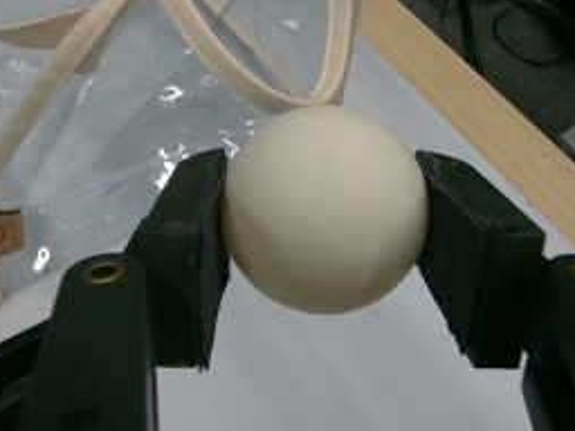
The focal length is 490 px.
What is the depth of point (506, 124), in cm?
44.3
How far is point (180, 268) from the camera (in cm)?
7.0
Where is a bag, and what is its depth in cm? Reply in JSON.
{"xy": [93, 41], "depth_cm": 18.3}
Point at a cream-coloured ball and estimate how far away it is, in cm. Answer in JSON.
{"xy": [324, 209], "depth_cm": 7.8}
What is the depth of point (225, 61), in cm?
16.4
